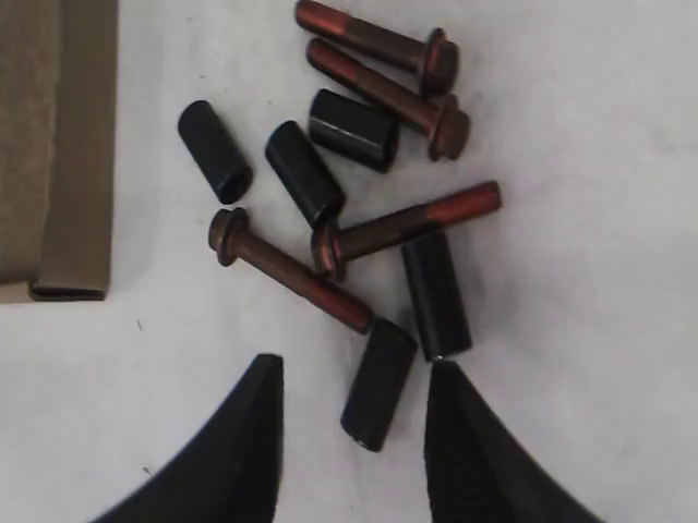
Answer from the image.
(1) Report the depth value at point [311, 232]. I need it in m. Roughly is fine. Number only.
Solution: 0.21
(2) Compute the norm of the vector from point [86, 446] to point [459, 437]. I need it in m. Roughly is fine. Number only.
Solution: 0.19
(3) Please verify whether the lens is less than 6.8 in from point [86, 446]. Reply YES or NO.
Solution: NO
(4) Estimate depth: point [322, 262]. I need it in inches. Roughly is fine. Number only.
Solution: 8
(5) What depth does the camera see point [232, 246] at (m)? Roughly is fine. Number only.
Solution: 0.21
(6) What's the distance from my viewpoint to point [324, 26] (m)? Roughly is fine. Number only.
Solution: 0.20
